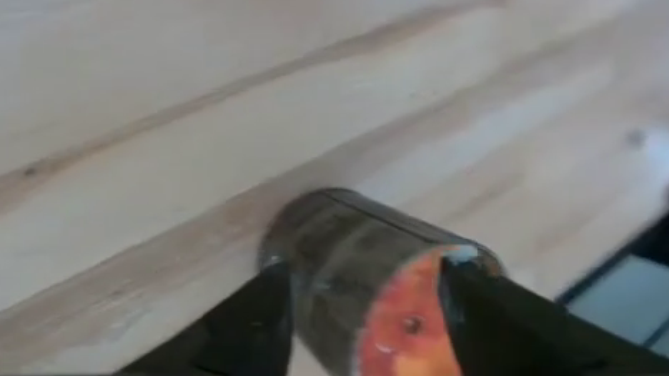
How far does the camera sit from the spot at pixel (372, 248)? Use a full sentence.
The depth at the spot at pixel (372, 248) is 6.6 inches.
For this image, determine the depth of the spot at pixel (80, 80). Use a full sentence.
Measured from the camera, the spot at pixel (80, 80) is 6.7 inches away.
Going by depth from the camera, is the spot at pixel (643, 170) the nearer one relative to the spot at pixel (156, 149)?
no
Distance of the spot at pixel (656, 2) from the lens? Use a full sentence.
Looking through the camera, the spot at pixel (656, 2) is about 13.3 inches away.
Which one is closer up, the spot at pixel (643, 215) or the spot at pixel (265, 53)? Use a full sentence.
Depth-wise, of the spot at pixel (643, 215) and the spot at pixel (265, 53), the nearer is the spot at pixel (265, 53).
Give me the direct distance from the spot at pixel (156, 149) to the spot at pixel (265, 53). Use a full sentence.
The real-world distance between the spot at pixel (156, 149) and the spot at pixel (265, 53) is approximately 2.5 inches.
